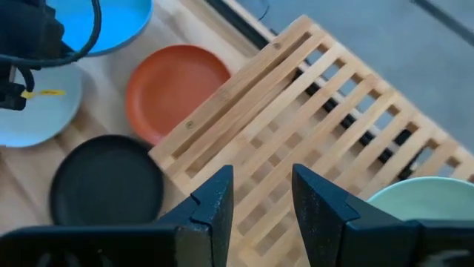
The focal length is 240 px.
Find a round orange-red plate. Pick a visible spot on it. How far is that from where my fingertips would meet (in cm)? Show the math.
Where the fingertips would meet: pixel (264, 175), depth ≈ 10.9 cm
Round orange-red plate: pixel (181, 73), depth ≈ 46.3 cm
Ahead = object depth - fingertip depth = 46.3 - 10.9 = 35.4 cm
Right of the fingertips ≈ -12.5 cm
Down from the fingertips ≈ -13.5 cm
Straight-line distance = sqrt(ahead^2 + right^2 + down^2) = sqrt(35.4^2 + (-12.5)^2 + (-13.5)^2) = 39.9 cm
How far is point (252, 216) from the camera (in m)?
0.259
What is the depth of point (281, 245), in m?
0.244
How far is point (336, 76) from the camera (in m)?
0.281
